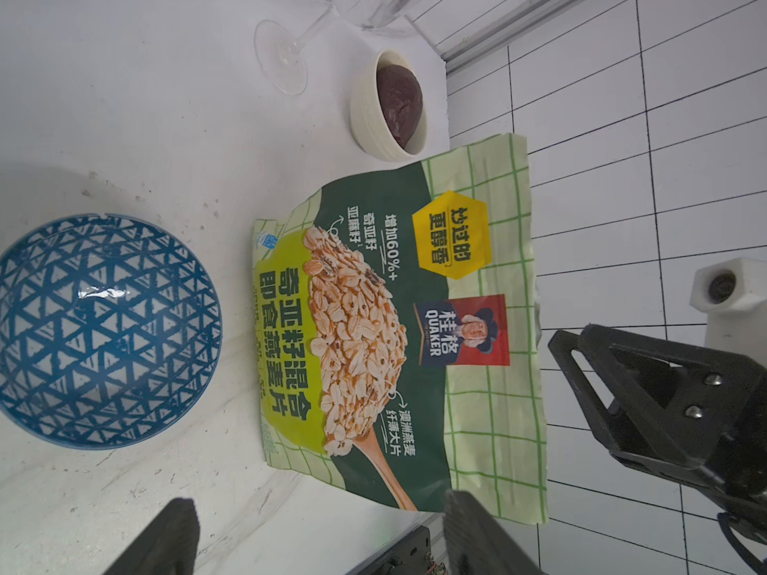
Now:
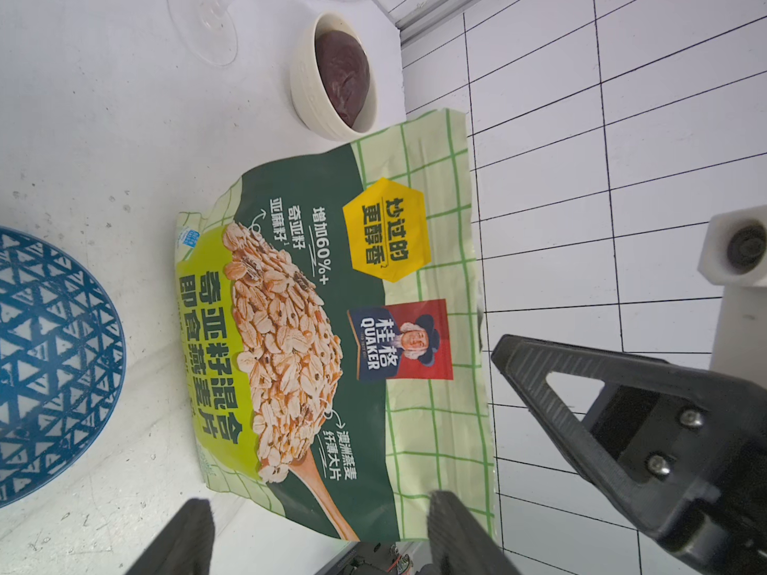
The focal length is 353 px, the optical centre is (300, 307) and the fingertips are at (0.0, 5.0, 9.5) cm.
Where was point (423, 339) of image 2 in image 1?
[482, 329]
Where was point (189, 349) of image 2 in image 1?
[264, 336]
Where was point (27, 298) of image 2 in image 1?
[146, 282]
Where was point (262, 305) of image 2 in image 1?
[336, 297]
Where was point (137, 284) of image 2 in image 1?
[220, 279]
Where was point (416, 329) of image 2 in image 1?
[476, 320]
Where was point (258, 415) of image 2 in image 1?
[326, 395]
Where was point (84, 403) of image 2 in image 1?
[186, 371]
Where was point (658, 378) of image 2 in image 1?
[685, 353]
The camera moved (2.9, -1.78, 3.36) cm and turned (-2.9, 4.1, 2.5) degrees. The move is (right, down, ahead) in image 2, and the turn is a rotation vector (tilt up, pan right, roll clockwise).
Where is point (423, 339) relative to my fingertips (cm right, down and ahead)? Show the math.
Match in image 1: (482, 329)
Lens distortion: small
With the camera's turn undone = (482, 329) rotated by (2.9, -4.1, -2.5) degrees = (451, 304)
Disparity in y = 304 - 339 = -35 px
Pixels from centre = 304 - 307 = -3 px
Depth = (focal length * move down - pixels from centre * move ahead) / disparity = (353 * (-1.78) - (-3) * 3.36) / (-35) = (-628.34 - (-10.08)) / (-35) = -618.26 / (-35) = 17.7 cm
Right of the camera = (x - centre x) * depth / focal length = (423 - 300) * 17.7 / 353 = 6.2 cm
Down from the camera = (y - centre y) * depth / focal length = (339 - 307) * 17.7 / 353 = 1.6 cm
From the fingertips = (right, down, depth) - fingertips = (6.2, 1.6, 17.7) - (0.0, 5.0, 9.5) = (6.2, -3.4, 8.2) cm
Would the fingertips close on that exact spot? no
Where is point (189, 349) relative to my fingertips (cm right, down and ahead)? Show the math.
Match in image 1: (264, 336)
Lens distortion: small
With the camera's turn undone = (264, 336) rotated by (2.9, -4.1, -2.5) degrees = (239, 320)
Disparity in x = 239 - 189 = 50 px
Pixels from centre = 239 - 300 = -61 px
Depth = (focal length * move right - pixels from centre * move ahead) / disparity = (353 * 2.9 - (-61) * 3.36) / 50 = (1023.7 - (-204.96)) / 50 = 1228.66 / 50 = 24.6 cm
Right of the camera ~ -7.8 cm
Down from the camera ~ 2.7 cm
From the fingertips = (right, down, depth) - fingertips = (-7.8, 2.7, 24.6) - (0.0, 5.0, 9.5) = (-7.8, -2.3, 15.1) cm
Would the fingertips close on that exact spot? no
